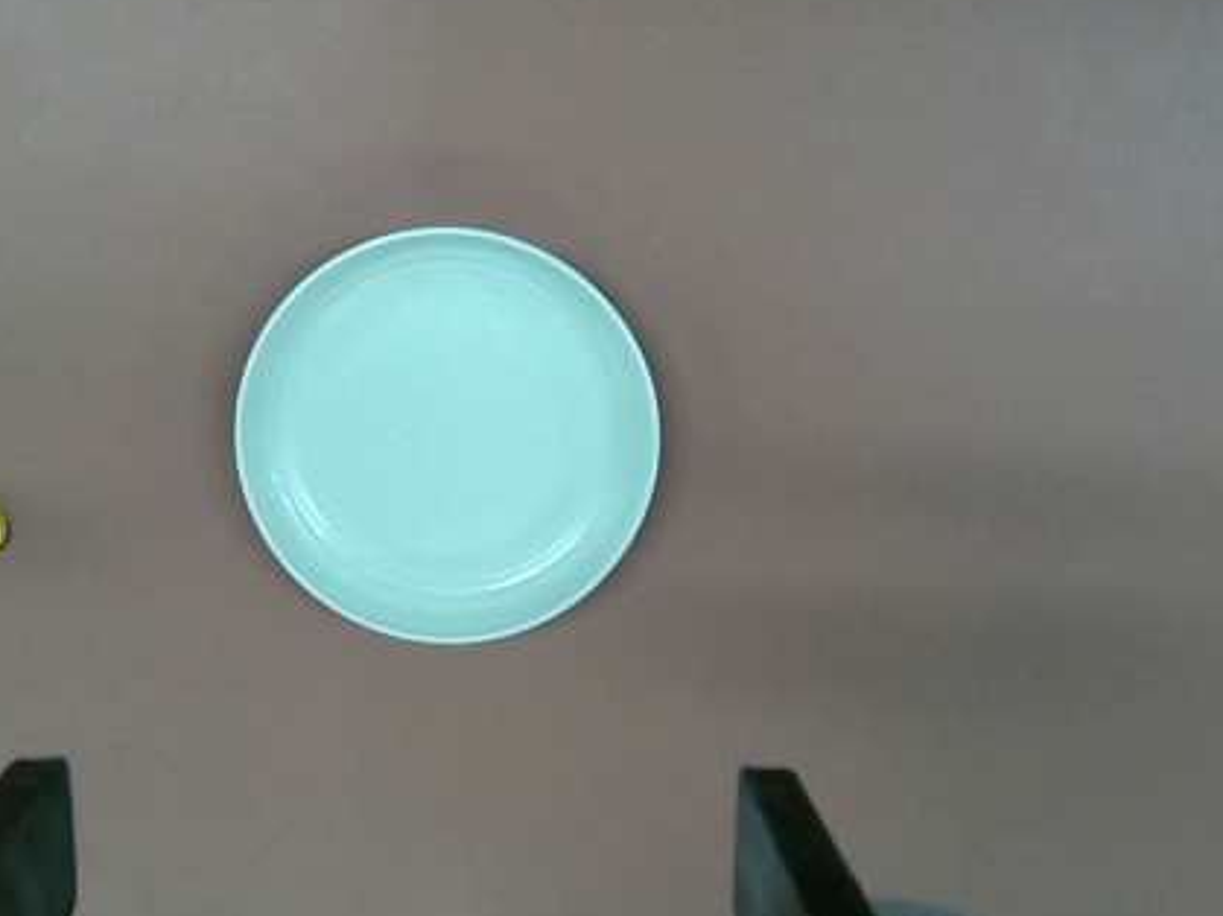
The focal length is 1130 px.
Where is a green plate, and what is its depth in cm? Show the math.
Position in the image: (450, 436)
Edges: (234, 436), (661, 436)
Size in the image = 661 − 234 = 427 px
Real size ≈ 20.0 cm
Depth = focal length × real size / size in the image = 1130 × 20.0 / 427 = 52.9 cm
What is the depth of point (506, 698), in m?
0.57
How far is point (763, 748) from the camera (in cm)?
57.0
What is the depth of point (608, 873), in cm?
58.6
